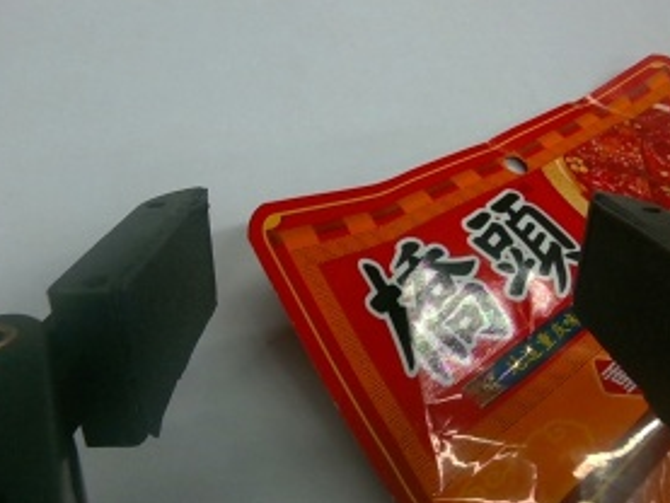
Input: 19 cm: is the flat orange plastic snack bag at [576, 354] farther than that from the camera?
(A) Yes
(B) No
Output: B
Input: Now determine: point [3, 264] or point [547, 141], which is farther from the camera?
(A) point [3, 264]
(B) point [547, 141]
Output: B
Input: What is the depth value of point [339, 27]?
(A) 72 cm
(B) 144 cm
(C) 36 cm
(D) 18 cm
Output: D
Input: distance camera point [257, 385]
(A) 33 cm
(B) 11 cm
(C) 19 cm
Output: B
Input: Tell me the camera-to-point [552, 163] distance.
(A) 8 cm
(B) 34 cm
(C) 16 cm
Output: C
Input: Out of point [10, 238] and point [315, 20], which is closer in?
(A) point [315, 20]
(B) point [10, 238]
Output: B
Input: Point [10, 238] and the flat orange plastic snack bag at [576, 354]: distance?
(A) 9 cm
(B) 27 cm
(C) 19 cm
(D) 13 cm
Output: D
